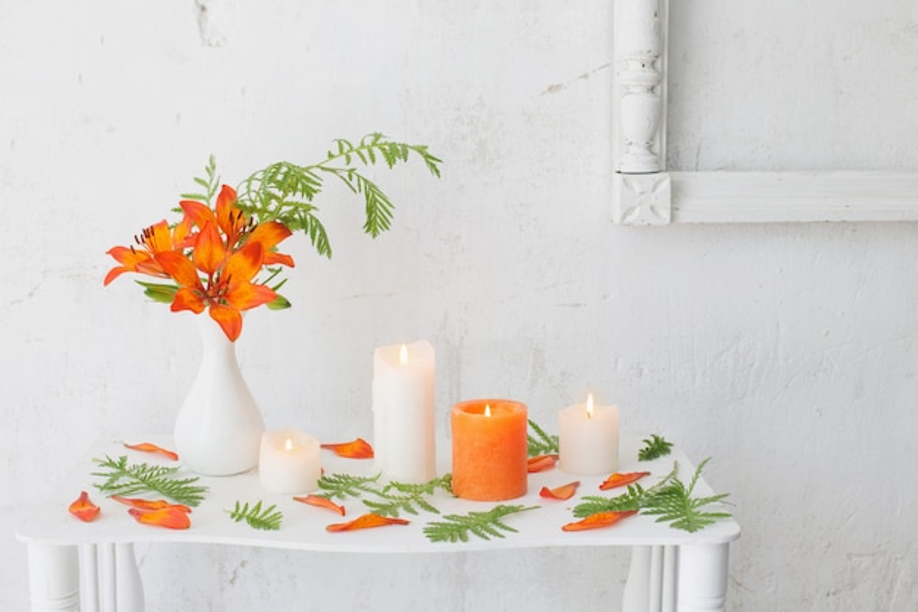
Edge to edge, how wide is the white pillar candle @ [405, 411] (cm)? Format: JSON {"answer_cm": 6.6}
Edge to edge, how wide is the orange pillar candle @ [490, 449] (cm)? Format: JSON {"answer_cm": 7.9}
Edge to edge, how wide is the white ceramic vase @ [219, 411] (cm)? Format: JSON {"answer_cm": 8.8}
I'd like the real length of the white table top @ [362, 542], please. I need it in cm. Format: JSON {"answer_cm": 73.9}
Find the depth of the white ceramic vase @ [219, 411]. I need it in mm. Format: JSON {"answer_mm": 2071}
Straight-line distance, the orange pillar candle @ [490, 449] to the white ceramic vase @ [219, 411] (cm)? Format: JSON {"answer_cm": 31.6}
